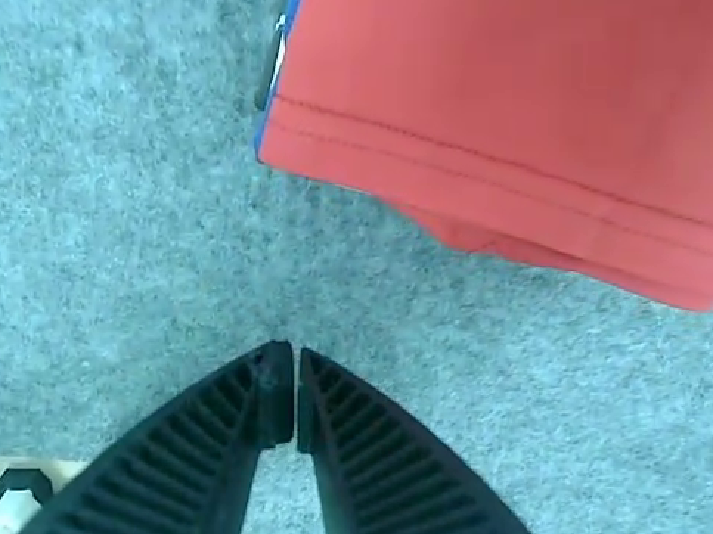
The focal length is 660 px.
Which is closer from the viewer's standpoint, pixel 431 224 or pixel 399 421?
pixel 399 421

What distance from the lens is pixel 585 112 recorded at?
0.168 meters

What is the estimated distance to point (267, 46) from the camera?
0.205m

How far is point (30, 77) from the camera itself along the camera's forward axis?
0.205 metres

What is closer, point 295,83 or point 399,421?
point 399,421

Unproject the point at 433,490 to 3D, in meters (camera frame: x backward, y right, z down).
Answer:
(-0.094, 0.011, 0.031)

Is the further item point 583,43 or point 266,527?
point 266,527

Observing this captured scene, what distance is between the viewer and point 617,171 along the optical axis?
0.173m

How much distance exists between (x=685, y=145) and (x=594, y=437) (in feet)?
0.458

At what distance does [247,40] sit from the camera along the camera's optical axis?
0.669ft

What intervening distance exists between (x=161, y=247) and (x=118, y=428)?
0.077m

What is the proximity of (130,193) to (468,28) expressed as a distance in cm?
12.3

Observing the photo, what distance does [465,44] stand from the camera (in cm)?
16.4

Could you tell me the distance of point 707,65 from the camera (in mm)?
163

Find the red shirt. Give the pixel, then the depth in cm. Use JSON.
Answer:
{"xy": [543, 77], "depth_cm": 16.6}

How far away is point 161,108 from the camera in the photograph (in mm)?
210

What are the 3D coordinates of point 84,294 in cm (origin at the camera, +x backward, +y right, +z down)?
(-23.3, -9.6, 1.0)

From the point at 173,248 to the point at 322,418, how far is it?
13.3 cm
